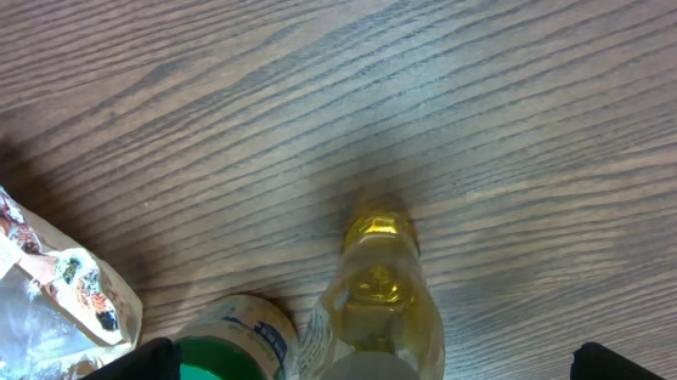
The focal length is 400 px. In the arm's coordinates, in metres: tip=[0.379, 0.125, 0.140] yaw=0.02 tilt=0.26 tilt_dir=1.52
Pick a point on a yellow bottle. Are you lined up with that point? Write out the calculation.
Yellow bottle: at (377, 316)
Going straight down, the gripper lands at: (384, 361)
Error right in the picture: about -0.001 m
Error up in the picture: about 0.005 m
Picture right, in the arm's axes = (cos(yaw), sin(yaw)) = (cos(0.02), sin(0.02)) = (1.000, 0.020)
Picture up, in the arm's axes = (-sin(yaw), cos(yaw)) = (-0.020, 1.000)
Move = error right * picture right + error up * picture up = -0.001 * (1.000, 0.020) + 0.005 * (-0.020, 1.000) = (-0.001, 0.005) m
Goal = tip + move = (0.379, 0.125) + (-0.001, 0.005) = (0.378, 0.130) m
Distance to move = sqrt((-0.001)^2 + 0.005^2) = 0.005 m
Lined up (within 0.02 m)? 0.005 < 0.02, so yes
